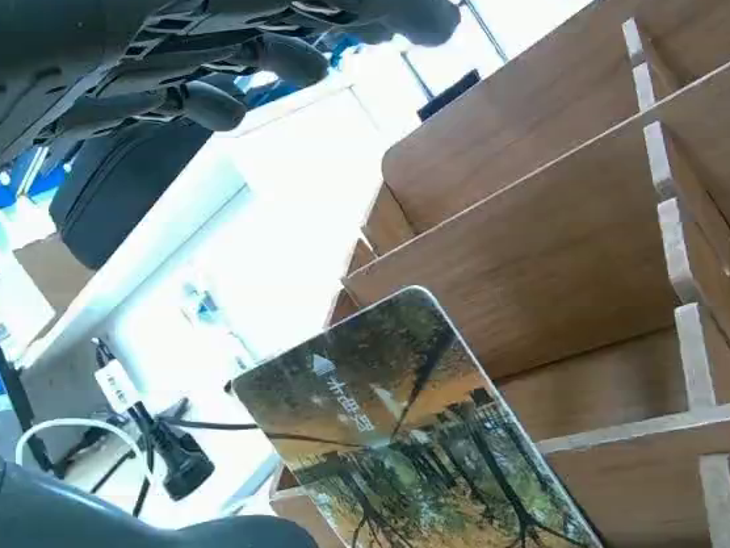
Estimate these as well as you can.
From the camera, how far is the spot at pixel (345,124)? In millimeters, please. 596
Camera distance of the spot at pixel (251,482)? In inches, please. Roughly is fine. 15
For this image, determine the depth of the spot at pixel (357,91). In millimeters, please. 622
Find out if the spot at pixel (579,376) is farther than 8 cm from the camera Yes.
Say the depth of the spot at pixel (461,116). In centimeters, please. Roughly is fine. 20
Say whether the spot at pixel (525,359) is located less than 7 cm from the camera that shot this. No.
